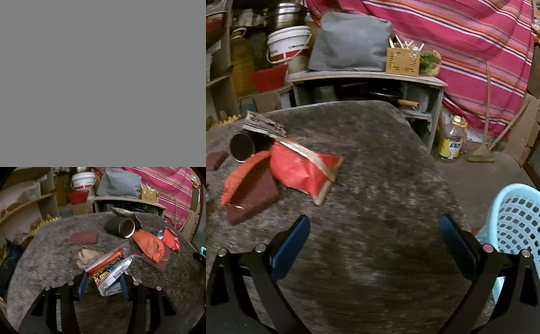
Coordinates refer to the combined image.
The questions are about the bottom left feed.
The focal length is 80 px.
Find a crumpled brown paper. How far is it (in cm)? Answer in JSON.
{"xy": [87, 255], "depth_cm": 14.6}
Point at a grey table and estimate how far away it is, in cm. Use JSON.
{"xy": [51, 256], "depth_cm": 18.8}
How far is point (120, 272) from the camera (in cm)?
9.4
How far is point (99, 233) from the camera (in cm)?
25.5
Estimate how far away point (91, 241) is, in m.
0.21
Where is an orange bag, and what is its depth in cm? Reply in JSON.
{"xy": [148, 244], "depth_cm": 16.3}
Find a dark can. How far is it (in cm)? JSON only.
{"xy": [121, 227], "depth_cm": 20.3}
